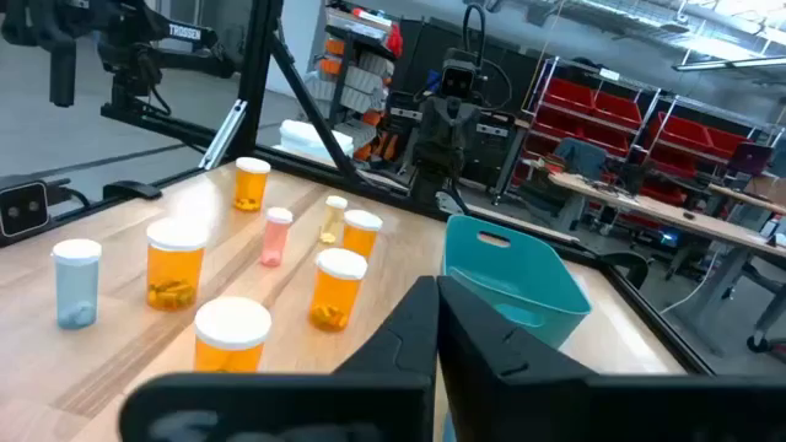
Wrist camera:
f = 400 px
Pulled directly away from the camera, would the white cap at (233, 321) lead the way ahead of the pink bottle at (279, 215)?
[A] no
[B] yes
A
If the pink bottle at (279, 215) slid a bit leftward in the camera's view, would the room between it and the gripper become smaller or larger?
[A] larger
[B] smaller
A
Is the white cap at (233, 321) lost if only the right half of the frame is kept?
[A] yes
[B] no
A
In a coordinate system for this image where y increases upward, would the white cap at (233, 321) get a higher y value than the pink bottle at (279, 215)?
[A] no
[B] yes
A
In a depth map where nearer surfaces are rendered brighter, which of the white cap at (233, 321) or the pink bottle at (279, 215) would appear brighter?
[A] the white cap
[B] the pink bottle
A
